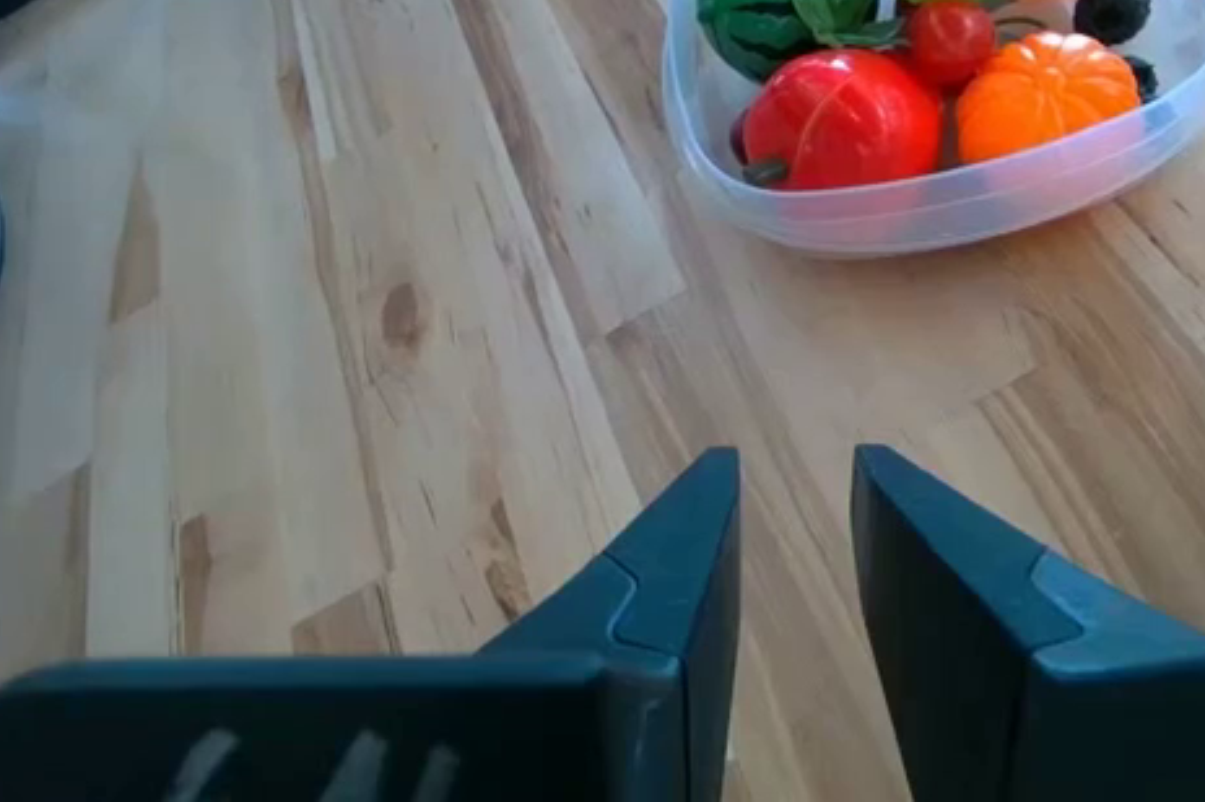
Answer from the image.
<question>Is the orange ball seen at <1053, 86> narrow enough for the fingers, given they open to 46 mm?</question>
<answer>yes</answer>
<question>For the orange ball seen at <1053, 86> to reach the location of the tupperware seen at <972, 203>, what distances along the camera's left/right, up/down and forward/back are needed?</question>
<answer>26 mm to the left, 36 mm down, 4 mm back</answer>
